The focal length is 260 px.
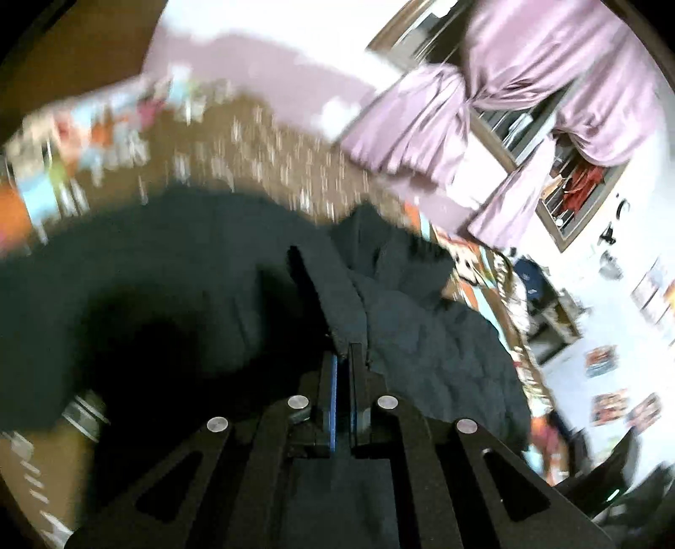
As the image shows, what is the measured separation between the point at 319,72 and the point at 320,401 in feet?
3.206

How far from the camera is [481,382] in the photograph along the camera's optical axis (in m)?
0.276

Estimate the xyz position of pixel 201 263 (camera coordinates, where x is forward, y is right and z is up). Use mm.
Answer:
(179, -109, 16)

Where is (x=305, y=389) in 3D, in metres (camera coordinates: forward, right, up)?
(0.087, -0.013, -0.038)

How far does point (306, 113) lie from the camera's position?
0.782m

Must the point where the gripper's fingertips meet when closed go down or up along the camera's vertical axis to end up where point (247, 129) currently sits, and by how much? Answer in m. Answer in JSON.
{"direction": "up", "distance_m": 0.390}

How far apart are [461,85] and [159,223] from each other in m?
1.057

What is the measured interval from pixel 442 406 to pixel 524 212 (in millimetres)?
1205

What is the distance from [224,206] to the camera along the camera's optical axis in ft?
0.740

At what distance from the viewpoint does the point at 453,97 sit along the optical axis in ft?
2.278

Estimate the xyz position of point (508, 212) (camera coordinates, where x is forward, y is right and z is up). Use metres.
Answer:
(0.997, 0.789, 0.338)

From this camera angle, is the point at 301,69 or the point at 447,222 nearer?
the point at 301,69

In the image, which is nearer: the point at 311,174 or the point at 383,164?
the point at 311,174

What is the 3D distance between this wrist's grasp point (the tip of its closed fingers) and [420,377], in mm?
139

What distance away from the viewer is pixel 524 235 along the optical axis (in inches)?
45.25

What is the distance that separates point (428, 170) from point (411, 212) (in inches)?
8.87

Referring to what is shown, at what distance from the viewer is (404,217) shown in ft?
2.463

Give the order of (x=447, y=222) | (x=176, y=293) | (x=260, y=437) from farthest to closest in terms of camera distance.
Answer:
1. (x=447, y=222)
2. (x=176, y=293)
3. (x=260, y=437)

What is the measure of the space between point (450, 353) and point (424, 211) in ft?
3.071

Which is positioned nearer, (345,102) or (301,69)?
(301,69)

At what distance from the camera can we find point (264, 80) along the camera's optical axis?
0.669 meters

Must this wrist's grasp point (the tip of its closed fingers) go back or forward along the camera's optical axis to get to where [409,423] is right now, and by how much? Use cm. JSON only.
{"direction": "back", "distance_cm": 6.2}

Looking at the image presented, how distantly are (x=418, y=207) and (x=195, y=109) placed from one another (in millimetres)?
941

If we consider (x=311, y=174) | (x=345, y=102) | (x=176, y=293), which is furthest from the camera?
(x=345, y=102)

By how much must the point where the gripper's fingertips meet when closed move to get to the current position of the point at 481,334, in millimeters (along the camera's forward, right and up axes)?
(206, 209, -41)

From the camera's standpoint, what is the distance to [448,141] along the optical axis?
81.2cm

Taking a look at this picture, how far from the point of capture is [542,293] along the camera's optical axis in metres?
1.059
